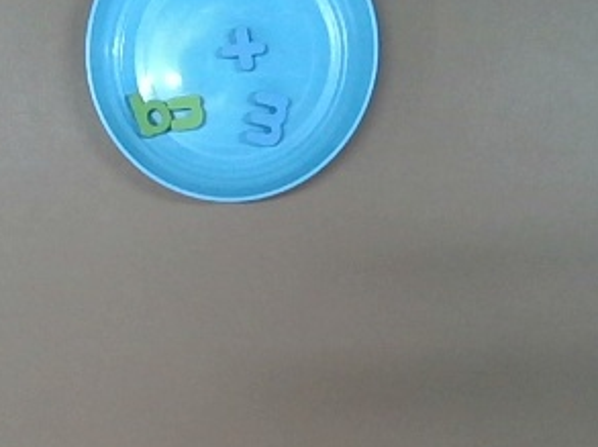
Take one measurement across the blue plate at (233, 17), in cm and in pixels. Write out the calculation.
Physical size ≈ 19.9 cm
Opposite edges: (86, 48), (378, 48)
Size in pixels = 378 - 86 = 292 px
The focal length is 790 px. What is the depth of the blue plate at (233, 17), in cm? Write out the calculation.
Depth = focal length * physical size / size in pixels = 790 * 19.9 / 292 = 53.8 cm
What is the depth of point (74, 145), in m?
0.576
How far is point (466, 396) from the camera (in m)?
0.603
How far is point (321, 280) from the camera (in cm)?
59.0
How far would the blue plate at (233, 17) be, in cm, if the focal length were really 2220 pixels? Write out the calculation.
Depth = focal length * physical size / size in pixels = 2220 * 19.9 / 292 = 151.3 cm
